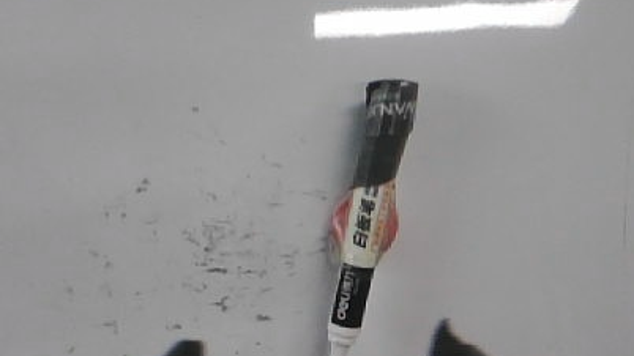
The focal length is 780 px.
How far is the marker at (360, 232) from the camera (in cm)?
34.5
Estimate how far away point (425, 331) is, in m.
0.362
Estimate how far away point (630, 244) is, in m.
0.360
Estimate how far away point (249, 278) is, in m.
0.352
